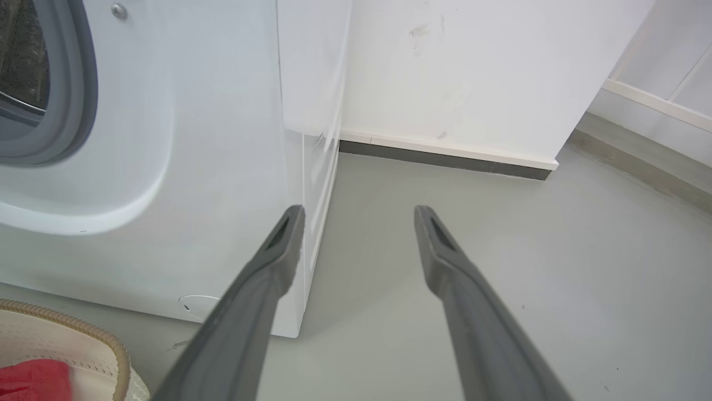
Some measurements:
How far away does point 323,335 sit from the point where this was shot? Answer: ~47.7cm
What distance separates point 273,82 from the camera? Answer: ~16.4cm
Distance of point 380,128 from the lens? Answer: ~84.3cm
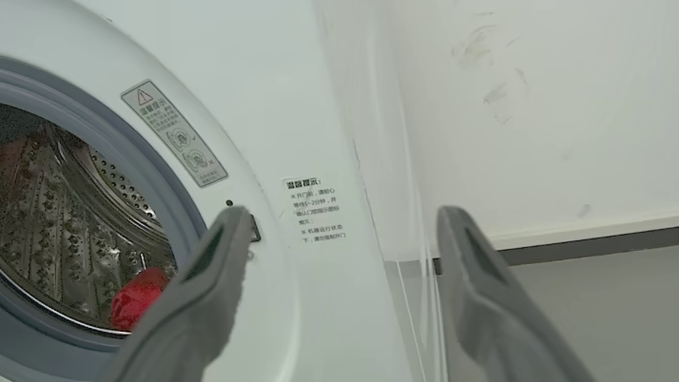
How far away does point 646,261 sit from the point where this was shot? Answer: ~90.7cm
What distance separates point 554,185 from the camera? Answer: ~91.4cm
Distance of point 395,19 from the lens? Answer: ~82.6cm
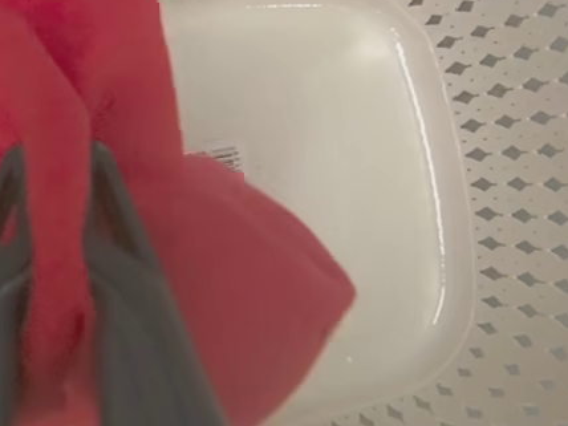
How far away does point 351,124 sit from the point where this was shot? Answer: ~31.8cm
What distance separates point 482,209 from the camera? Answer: ~33.3cm
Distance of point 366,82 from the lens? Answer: ~31.9cm
